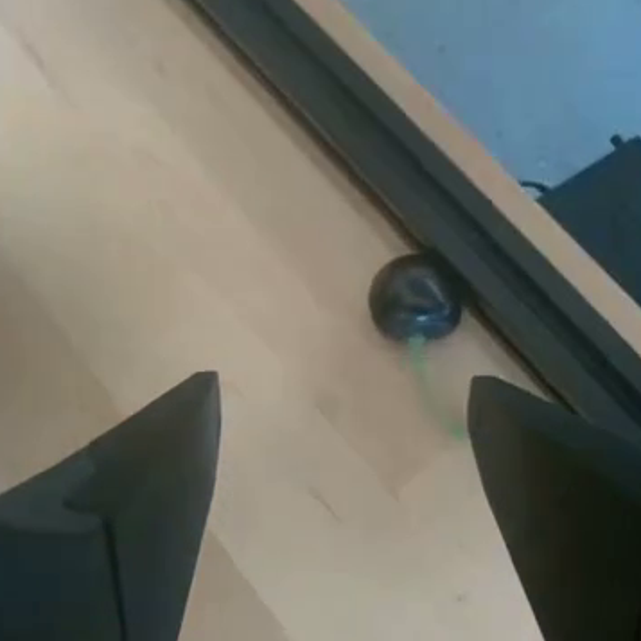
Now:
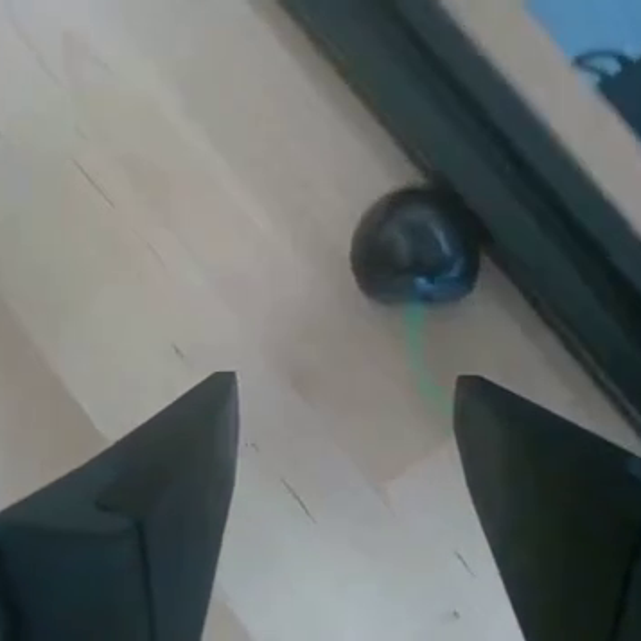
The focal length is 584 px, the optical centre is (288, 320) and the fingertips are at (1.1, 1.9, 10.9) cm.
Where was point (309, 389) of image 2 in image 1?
[331, 410]
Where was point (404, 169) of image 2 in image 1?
[401, 246]
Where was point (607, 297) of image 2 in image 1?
[561, 334]
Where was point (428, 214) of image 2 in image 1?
[424, 272]
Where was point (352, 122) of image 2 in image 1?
[360, 211]
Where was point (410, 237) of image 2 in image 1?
[412, 288]
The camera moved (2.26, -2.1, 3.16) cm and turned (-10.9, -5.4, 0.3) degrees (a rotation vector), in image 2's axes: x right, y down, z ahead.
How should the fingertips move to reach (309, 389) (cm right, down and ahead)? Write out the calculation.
Match in image 1: (331, 410)
Lens distortion: small
Corrected for the turn = (331, 410) rotated by (10.9, 5.4, -0.3) degrees = (386, 298)
Disparity in y = 298 − 389 = -91 px
Pixels from centre = 298 − 320 = -22 px
Depth = (focal length × move down − pixels from centre × move ahead) / disparity = (584 × (-2.1) − (-22) × 3.16) / (-91) = (-1226.4 − (-69.52)) / (-91) = -1156.88 / (-91) = 12.7 cm
Right of the camera = (x − centre x) × depth / focal length = (309 − 288) × 12.7 / 584 = 0.5 cm
Down from the camera = (y − centre y) × depth / focal length = (389 − 320) × 12.7 / 584 = 1.5 cm
From the fingertips = (right, down, depth) − fingertips = (0.5, 1.5, 12.7) − (1.1, 1.9, 10.9) = (-0.6, -0.4, 1.8) cm
If I closed now, would that point be between the fingertips? no
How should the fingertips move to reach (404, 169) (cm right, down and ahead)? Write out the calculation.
Match in image 1: (401, 246)
Lens distortion: small
Corrected for the turn = (401, 246) rotated by (10.9, 5.4, -0.3) degrees = (465, 125)
Disparity in x = 465 − 404 = 61 px
Pixels from centre = 465 − 288 = 177 px
Depth = (focal length × move right − pixels from centre × move ahead) / disparity = (584 × 2.26 − 177 × 3.16) / 61 = (1319.84 − 559.32) / 61 = 760.52 / 61 = 12.5 cm
Right of the camera = (x − centre x) × depth / focal length = (404 − 288) × 12.5 / 584 = 2.5 cm
Down from the camera = (y − centre y) × depth / focal length = (169 − 320) × 12.5 / 584 = -3.2 cm
From the fingertips = (right, down, depth) − fingertips = (2.5, -3.2, 12.5) − (1.1, 1.9, 10.9) = (1.4, -5.1, 1.6) cm
If I closed now, would that point be between the fingertips? no
